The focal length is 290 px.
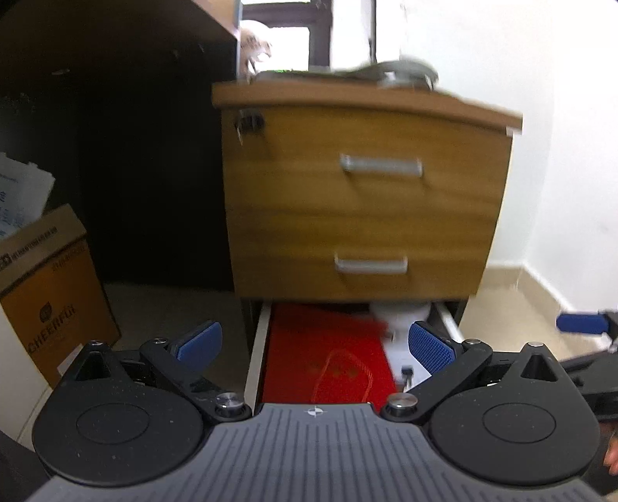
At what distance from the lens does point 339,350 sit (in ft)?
1.457

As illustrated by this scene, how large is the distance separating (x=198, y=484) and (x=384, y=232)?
1.205 feet

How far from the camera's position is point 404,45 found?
2.013 ft

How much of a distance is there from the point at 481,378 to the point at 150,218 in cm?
90.4

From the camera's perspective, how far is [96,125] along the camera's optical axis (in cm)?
64.8

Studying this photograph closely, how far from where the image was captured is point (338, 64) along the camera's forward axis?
1330mm

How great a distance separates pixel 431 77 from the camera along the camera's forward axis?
0.320 metres

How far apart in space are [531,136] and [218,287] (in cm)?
113.7

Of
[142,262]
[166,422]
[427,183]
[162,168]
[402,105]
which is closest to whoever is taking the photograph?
[166,422]

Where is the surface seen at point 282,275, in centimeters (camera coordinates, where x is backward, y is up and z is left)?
(-40.7, -3.4, 3.7)

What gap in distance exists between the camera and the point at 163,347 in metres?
0.089

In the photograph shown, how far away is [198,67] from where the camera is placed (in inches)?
23.54

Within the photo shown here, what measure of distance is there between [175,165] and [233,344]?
500mm

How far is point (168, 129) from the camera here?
0.670 m

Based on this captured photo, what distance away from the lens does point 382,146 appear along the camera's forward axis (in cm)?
32.6

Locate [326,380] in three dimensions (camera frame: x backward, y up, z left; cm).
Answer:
(-38.7, -18.4, -2.4)

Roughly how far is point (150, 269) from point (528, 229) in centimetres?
132.6

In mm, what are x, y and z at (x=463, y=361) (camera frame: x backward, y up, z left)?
(-78, -35, -48)

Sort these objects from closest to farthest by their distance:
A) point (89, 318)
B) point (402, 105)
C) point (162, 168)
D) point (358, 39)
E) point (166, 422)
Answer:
point (166, 422)
point (402, 105)
point (89, 318)
point (162, 168)
point (358, 39)

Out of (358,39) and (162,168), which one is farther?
(358,39)

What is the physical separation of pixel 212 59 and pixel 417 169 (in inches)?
23.60

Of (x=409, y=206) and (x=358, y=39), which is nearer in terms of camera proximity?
(x=409, y=206)
